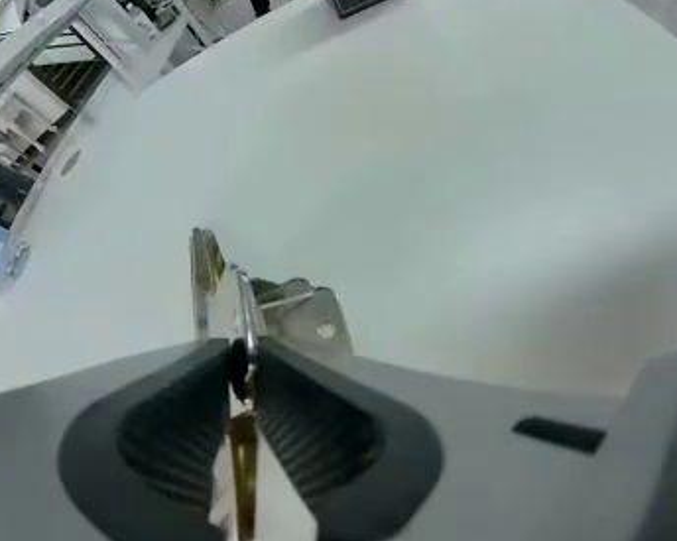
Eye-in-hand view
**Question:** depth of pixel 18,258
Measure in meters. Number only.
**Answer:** 0.255

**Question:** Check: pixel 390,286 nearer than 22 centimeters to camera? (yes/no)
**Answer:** Yes

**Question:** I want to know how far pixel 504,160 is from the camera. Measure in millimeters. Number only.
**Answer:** 143

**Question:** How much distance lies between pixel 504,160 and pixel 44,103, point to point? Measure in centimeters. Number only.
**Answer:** 415.3

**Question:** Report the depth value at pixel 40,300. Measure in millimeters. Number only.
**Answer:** 227

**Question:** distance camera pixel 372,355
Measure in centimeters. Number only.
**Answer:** 13.4

